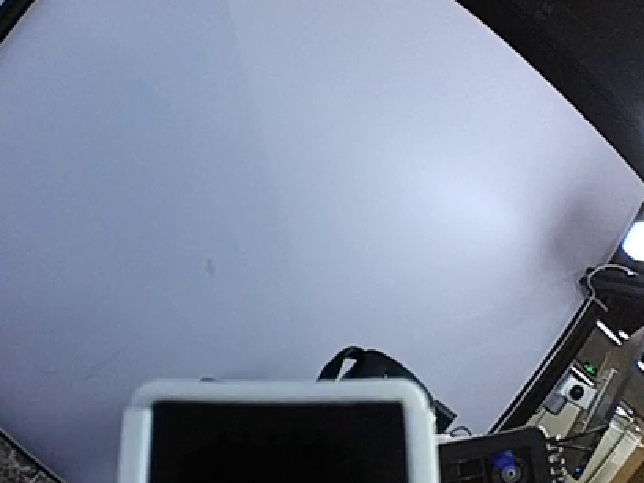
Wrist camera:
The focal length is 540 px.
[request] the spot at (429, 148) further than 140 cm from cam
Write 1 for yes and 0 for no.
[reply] 0
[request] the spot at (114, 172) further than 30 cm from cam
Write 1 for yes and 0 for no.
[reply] 1
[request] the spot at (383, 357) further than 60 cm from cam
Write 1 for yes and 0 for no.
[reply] 0
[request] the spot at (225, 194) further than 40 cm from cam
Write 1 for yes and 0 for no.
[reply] 1
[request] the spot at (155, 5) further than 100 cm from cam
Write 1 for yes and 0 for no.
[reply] 0
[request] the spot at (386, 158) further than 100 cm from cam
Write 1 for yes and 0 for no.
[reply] 0
